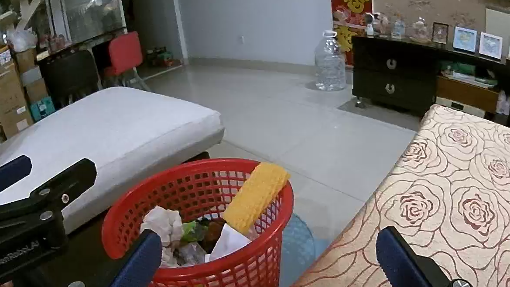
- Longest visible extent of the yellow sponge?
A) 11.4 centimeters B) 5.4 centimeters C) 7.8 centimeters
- C) 7.8 centimeters
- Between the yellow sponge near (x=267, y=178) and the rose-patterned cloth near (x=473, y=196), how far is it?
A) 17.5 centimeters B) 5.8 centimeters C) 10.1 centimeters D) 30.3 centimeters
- D) 30.3 centimeters
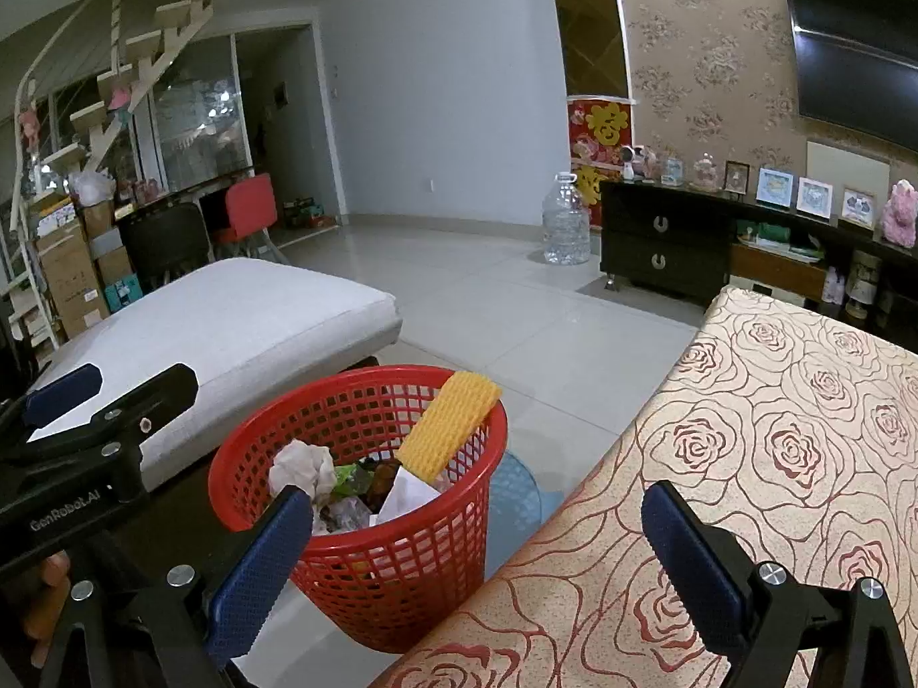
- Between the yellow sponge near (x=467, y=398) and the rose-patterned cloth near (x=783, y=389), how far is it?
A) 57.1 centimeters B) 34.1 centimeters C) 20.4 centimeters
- B) 34.1 centimeters
